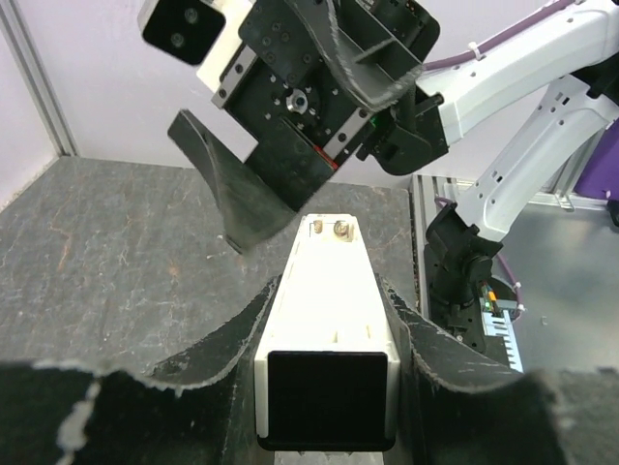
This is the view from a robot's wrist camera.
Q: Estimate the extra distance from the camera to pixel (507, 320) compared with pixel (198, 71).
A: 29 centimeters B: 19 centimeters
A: A
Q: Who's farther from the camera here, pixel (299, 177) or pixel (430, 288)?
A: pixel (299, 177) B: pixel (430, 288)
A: B
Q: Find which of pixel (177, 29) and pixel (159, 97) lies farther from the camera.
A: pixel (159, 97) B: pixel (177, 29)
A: A
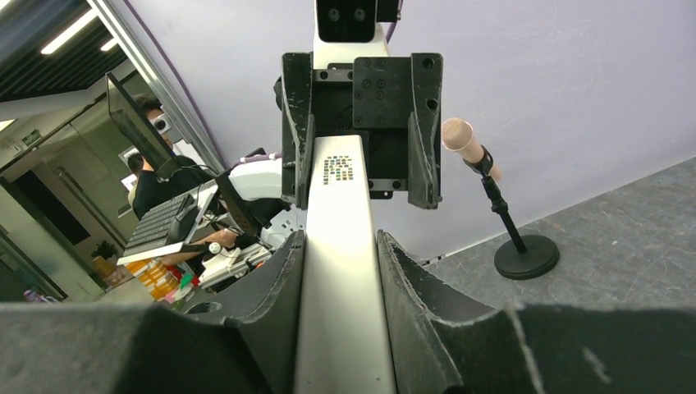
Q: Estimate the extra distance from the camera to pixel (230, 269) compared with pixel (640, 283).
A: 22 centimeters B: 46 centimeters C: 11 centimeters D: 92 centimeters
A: D
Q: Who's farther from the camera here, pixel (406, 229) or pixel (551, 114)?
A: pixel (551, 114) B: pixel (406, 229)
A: B
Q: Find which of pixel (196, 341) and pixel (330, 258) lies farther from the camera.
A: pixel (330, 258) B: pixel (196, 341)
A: A
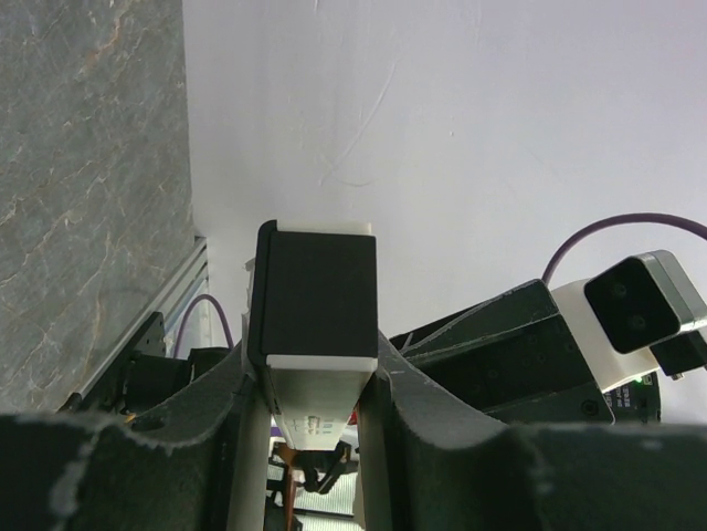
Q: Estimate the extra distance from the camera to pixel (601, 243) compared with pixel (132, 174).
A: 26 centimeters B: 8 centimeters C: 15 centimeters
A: A
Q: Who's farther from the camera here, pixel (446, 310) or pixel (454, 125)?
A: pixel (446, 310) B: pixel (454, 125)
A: A
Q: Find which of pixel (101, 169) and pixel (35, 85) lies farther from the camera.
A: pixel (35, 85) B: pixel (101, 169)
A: B
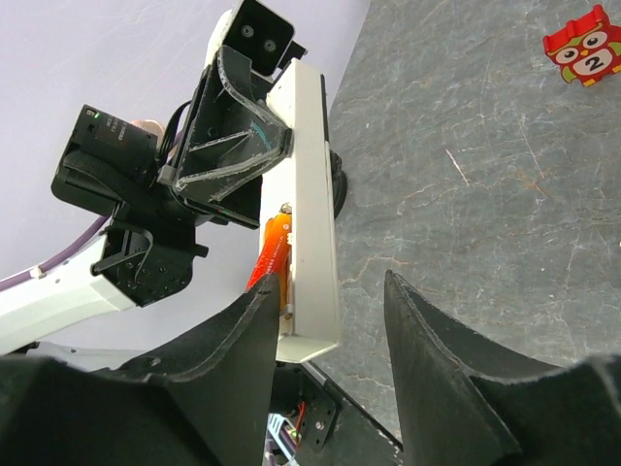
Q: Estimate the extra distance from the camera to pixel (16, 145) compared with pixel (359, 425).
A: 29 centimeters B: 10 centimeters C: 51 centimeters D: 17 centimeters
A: D
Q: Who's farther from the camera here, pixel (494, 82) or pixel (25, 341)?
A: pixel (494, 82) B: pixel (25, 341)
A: A
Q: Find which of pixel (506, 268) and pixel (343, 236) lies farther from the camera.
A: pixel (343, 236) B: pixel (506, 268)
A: A
